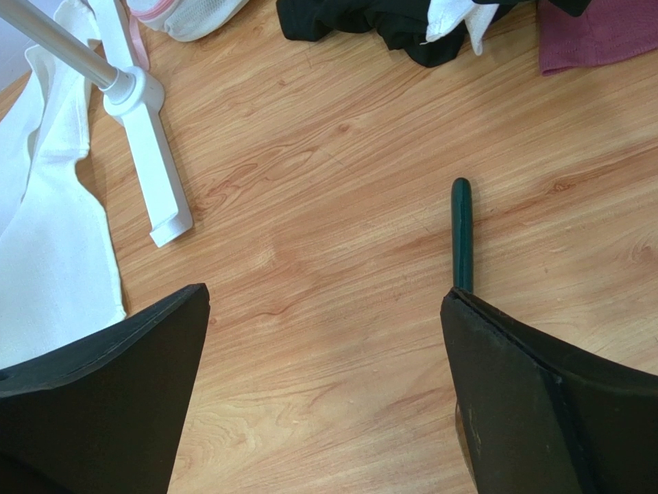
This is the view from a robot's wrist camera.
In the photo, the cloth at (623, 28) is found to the right of the gripper.
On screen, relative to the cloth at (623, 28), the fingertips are lower.
